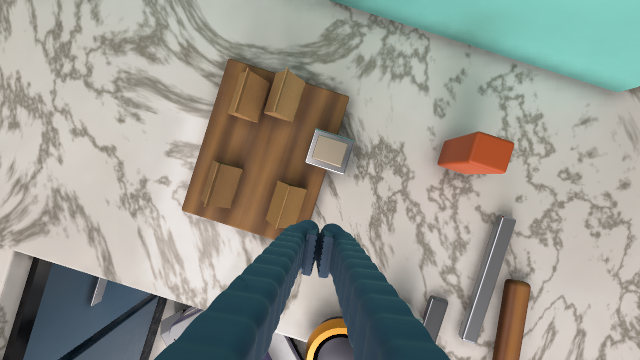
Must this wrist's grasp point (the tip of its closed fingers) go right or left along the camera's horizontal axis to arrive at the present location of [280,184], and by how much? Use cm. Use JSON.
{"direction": "left", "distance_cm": 6.6}

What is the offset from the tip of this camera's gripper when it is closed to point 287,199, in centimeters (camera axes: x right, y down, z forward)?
(-5.2, -3.4, 19.6)

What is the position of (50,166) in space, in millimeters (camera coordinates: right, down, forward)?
(-500, -25, 550)

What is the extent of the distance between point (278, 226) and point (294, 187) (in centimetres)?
7.0

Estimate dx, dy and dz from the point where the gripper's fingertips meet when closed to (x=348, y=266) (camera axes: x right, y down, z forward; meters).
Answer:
(0.021, -0.010, -0.102)

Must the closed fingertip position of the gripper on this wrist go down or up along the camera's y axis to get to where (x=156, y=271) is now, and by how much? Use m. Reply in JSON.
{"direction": "down", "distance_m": 0.104}

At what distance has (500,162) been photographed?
1.412 feet

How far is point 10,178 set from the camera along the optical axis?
55.0 centimetres

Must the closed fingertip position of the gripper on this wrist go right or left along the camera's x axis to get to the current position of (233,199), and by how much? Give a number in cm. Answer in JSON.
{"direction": "left", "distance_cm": 15.2}

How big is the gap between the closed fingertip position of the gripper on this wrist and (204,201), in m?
0.289

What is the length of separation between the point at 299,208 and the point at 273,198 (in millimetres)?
49

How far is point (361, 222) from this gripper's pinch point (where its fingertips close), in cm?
26.9

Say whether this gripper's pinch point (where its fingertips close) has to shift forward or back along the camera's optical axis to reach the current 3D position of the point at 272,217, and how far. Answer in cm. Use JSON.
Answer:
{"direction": "forward", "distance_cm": 21.3}

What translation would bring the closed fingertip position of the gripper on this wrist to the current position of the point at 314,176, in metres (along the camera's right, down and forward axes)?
(-0.008, -0.073, 0.240)

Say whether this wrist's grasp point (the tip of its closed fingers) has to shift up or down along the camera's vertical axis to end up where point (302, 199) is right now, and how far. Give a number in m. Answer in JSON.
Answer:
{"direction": "up", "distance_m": 0.032}

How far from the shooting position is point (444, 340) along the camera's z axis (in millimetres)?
555

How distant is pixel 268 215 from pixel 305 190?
78 mm

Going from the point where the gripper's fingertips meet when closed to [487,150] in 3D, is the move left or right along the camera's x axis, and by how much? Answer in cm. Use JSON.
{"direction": "right", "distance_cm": 24.5}

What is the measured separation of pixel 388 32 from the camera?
0.547m

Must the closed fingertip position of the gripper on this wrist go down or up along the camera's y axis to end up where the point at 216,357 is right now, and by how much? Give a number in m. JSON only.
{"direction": "up", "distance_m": 0.018}
